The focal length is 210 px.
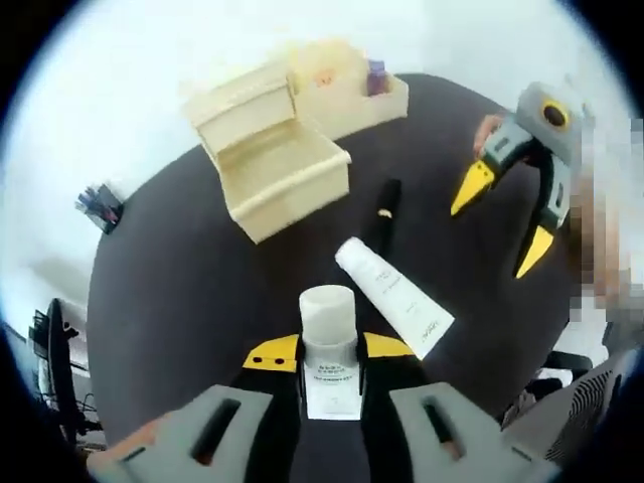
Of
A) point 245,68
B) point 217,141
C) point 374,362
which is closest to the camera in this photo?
point 374,362

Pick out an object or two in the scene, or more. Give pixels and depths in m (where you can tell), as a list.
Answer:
- organizer (346, 96): 0.321 m
- slim stick (383, 213): 0.204 m
- white tube (393, 296): 0.155 m
- frosted white cosmetic bottle (330, 343): 0.098 m
- round black table (181, 302): 0.200 m
- open cream wooden drawer (285, 174)

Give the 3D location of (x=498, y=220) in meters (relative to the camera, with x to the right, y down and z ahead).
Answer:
(0.205, -0.025, 0.190)

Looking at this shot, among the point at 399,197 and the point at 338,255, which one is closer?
the point at 338,255

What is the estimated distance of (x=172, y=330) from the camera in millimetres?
181

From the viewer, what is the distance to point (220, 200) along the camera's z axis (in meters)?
0.280

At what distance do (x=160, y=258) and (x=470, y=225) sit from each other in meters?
0.408

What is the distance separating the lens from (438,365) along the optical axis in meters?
0.133

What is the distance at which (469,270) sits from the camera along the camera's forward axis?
0.170m

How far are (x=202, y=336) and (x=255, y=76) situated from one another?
11.61 inches

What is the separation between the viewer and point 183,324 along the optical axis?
184 millimetres

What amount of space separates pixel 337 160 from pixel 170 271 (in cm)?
25.1

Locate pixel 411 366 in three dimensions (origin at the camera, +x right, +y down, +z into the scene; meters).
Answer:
(0.034, 0.050, 0.070)

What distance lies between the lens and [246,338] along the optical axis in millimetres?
171

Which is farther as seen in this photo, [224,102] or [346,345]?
[224,102]

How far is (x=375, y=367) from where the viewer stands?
0.073 m

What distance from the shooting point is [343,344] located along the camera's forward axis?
9.8cm

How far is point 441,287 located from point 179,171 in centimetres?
51.5
